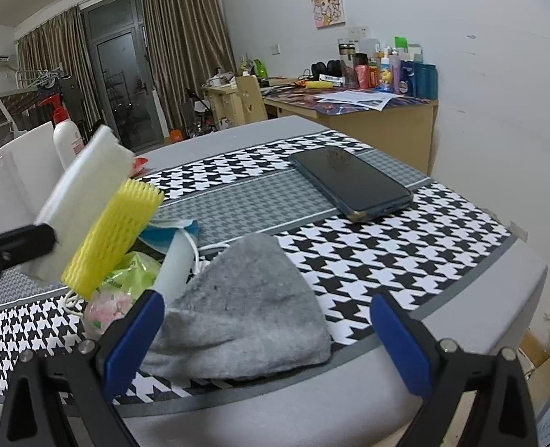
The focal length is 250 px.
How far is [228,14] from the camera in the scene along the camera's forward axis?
2.589 meters

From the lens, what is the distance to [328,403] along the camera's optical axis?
10.1 cm

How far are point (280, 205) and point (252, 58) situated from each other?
9.538ft

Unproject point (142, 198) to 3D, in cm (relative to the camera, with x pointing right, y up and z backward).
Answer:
(-11.0, 2.1, -19.0)

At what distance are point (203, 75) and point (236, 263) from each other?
12.718 feet

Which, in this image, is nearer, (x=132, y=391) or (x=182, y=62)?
(x=132, y=391)

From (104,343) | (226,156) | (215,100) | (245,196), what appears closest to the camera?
(104,343)

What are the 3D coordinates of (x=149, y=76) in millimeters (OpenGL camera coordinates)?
(-1869, 2209, -2974)

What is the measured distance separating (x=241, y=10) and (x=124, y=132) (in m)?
2.511

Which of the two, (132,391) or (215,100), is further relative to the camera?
(215,100)

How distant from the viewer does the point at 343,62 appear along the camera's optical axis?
0.942m

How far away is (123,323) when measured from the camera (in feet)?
0.254

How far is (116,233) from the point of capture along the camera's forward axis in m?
0.168

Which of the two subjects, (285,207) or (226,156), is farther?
(226,156)

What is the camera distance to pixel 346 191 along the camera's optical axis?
238mm

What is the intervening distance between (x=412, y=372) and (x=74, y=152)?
0.479 metres

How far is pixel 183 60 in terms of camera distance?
114.96 inches

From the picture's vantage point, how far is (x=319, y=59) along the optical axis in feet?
4.549

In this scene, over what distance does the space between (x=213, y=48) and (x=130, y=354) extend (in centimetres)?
398.5

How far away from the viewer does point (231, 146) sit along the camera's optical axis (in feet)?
1.423

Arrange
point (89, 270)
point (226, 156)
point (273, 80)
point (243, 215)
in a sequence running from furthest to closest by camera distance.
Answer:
point (273, 80) → point (226, 156) → point (243, 215) → point (89, 270)

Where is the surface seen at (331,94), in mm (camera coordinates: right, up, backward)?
(212, 473, -831)

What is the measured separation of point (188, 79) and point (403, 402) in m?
3.950
